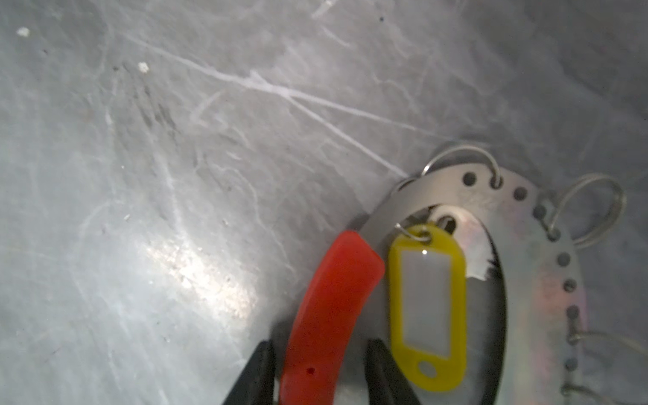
Q1. Find the distance between pixel <117, 50> and the camera.
A1. Pixel <117, 50> sits about 0.087 m away.

Q2. If you measured straight from pixel <275, 76> to pixel <117, 50> with a ruler, what would you get?
A2. Roughly 0.051 m.

Q3. Is pixel <122, 342> less than 0.04 m away from where the picture was taken?
A3. no

Q4. What's the camera's distance to pixel <275, 76>?
A4. 0.088 m, roughly.

Q5. So how far away from us is pixel <555, 234> in this picture?
A5. I'd estimate 0.093 m.

Q6. What depth does the camera see pixel <313, 320> at?
A6. 0.085 m or so.

Q7. How far is pixel <564, 52> from me, looking through this camera?
A7. That's 0.086 m.

